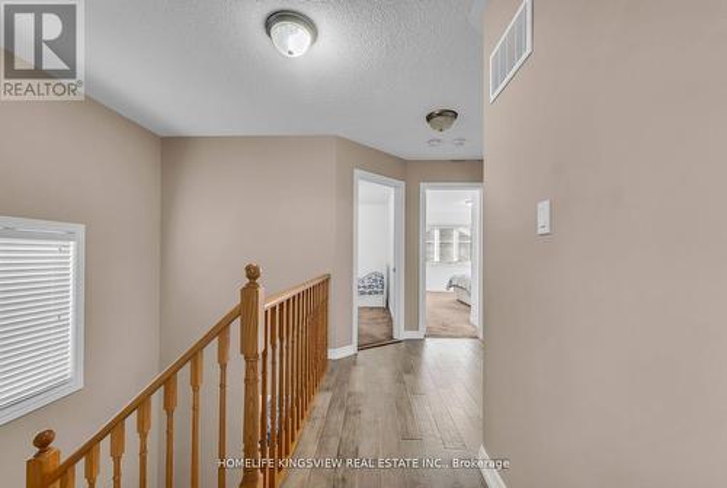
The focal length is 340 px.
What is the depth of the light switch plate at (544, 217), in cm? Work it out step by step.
Edge pixels: (543, 200), (543, 234)
True size ≈ 11.6 cm
Size in pixels = 234 - 200 = 34 px
Distance = focal length * true size / size in pixels = 340 * 11.6 / 34 = 116.0 cm
